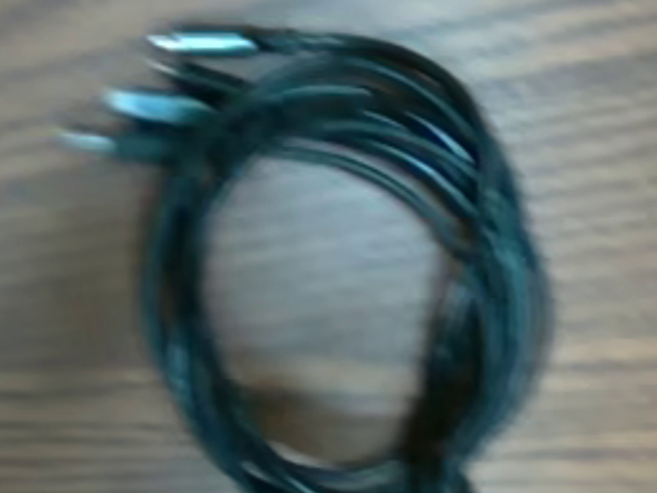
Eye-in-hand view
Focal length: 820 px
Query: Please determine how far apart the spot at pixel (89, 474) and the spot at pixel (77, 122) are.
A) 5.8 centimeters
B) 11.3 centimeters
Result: B)
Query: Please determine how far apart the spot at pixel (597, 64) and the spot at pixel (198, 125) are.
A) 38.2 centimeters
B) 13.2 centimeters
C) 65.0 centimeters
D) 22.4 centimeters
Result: B)
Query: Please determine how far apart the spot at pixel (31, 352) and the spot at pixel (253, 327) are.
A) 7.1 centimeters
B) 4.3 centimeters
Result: A)
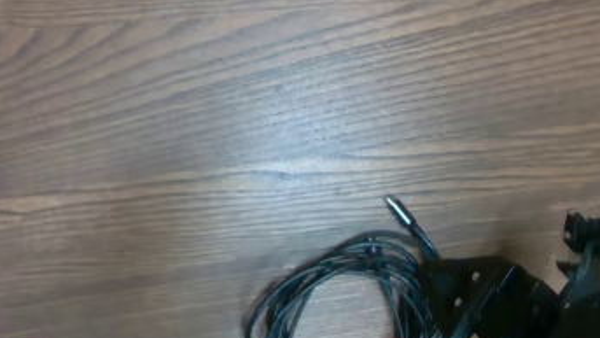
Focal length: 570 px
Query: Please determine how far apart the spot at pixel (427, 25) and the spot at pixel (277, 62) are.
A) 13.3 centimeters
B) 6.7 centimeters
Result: A)
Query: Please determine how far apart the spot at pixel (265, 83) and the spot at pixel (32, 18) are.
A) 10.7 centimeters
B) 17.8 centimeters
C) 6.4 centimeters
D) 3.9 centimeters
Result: B)
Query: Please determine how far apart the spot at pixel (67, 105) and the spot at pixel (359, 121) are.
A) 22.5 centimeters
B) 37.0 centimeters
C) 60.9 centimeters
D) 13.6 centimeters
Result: A)
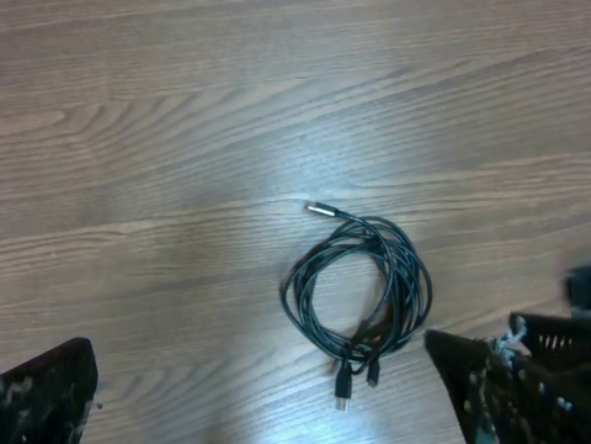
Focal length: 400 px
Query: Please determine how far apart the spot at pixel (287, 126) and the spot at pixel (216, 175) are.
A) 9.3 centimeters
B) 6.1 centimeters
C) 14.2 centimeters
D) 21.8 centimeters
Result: A)
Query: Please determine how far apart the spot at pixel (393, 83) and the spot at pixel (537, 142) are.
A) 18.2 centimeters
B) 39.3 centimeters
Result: A)
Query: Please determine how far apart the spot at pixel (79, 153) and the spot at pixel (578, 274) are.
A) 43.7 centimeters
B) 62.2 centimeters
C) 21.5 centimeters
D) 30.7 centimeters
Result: A)
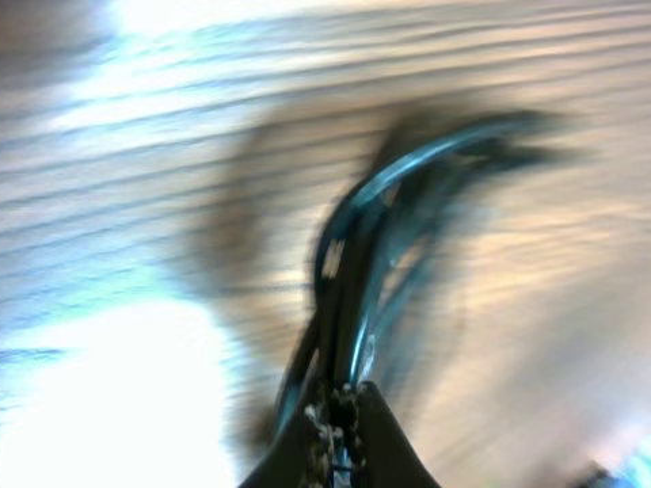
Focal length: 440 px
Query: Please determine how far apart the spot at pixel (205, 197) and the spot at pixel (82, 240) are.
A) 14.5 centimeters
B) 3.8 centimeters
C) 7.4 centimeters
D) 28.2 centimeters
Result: B)
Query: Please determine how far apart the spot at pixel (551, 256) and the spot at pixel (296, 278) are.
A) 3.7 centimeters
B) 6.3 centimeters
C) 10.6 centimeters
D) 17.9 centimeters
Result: D)
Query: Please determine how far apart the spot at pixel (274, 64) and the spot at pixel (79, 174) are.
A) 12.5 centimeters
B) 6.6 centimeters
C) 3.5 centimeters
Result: B)
